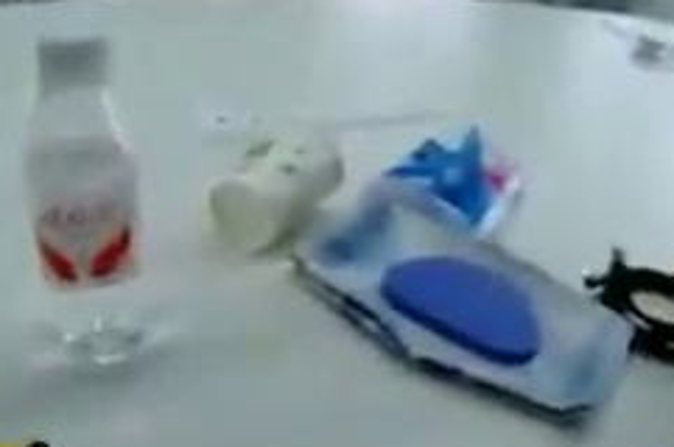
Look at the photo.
If you read the photo like a line of English text, does the bottle located at (x=76, y=155) come after or before the middle?
before
Suppose the picture is reflected across a vertical line. Would the bottle located at (x=76, y=155) then sit to the right or left of the cup?
right
Using a depth slice that isolates whichever of the bottle located at (x=76, y=155) and the cup is nearer, would the slice contain the cup?
no
In a camera frame with z pointing forward, is the z-offset from the cup to the bottle located at (x=76, y=155) positive or negative?
negative
